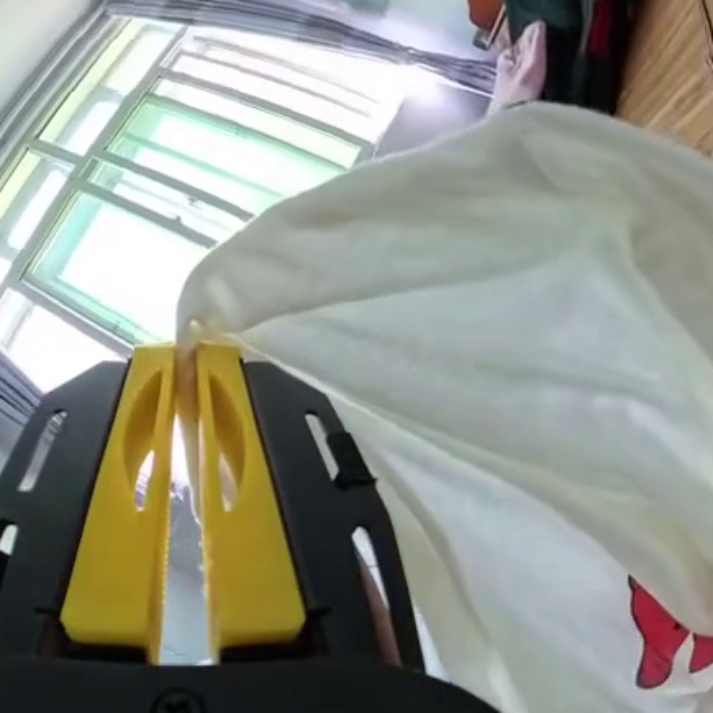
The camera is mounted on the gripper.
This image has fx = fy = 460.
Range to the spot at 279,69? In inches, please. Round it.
approx. 93 in
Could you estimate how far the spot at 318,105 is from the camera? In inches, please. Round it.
approx. 91 in
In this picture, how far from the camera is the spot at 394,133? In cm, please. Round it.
approx. 221 cm
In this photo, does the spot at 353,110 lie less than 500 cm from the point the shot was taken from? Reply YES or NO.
YES
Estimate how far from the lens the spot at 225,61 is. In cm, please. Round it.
approx. 233 cm
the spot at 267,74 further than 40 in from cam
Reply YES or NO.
YES
